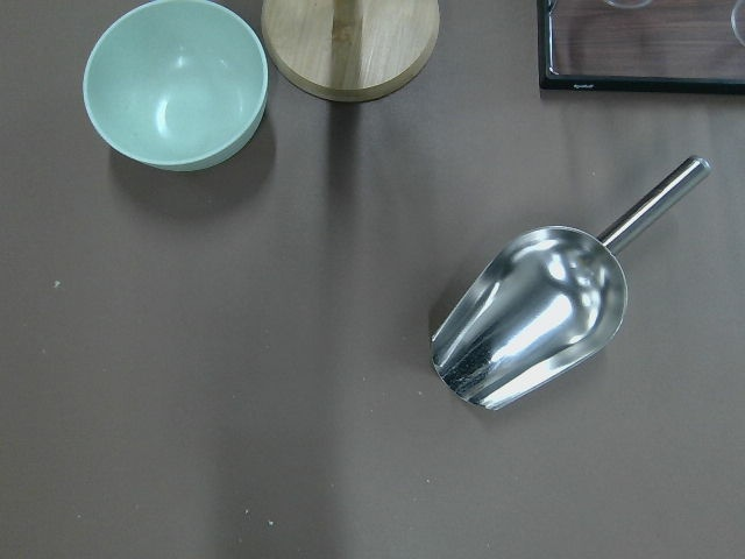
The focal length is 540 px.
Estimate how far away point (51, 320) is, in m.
0.418
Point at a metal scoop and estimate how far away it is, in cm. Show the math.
Location: (544, 308)
Edge pixels: (548, 227), (612, 335)
Size in pixels = √((612 - 548)² + (335 - 227)²) = 126 px
Physical size ≈ 8.9 cm
Distance from the camera = focal length · physical size / size in pixels = 540 · 8.9 / 126 = 38.1 cm
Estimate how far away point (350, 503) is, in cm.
39.5
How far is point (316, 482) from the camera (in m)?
0.397
